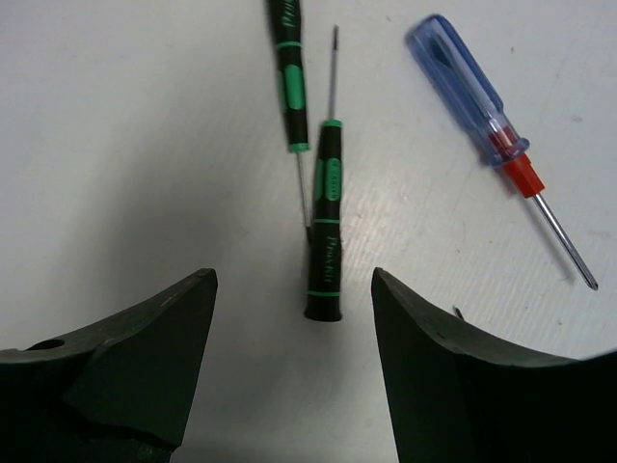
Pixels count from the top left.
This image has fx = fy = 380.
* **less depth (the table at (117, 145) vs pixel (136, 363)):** pixel (136, 363)
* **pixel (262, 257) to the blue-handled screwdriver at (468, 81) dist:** 133 mm
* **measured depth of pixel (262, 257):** 193 mm
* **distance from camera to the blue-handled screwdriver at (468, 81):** 183 mm
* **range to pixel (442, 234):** 200 mm
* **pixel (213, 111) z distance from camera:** 189 mm
